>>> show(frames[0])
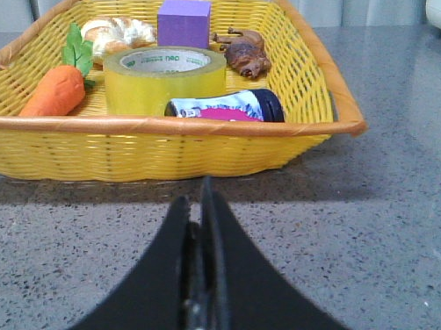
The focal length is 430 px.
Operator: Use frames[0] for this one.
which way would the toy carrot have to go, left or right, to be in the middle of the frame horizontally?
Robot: right
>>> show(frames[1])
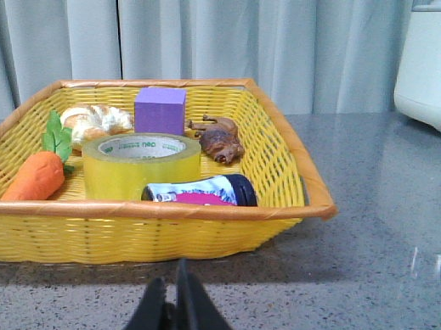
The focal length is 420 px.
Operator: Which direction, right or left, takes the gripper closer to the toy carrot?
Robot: left
